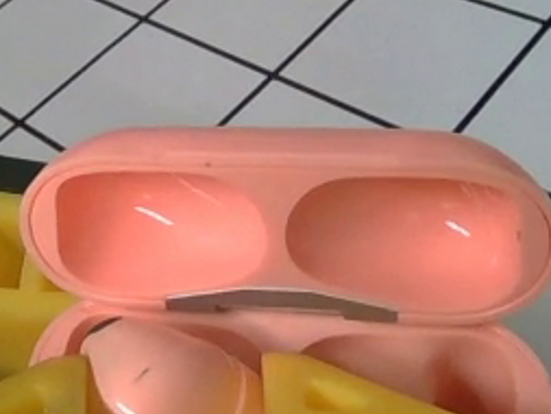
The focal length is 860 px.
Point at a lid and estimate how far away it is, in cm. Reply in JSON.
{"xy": [414, 227], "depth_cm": 9.6}
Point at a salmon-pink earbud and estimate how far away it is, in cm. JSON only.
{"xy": [184, 402], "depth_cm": 8.3}
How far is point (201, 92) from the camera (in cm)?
46.0
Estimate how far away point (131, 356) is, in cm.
8.5
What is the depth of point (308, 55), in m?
0.461
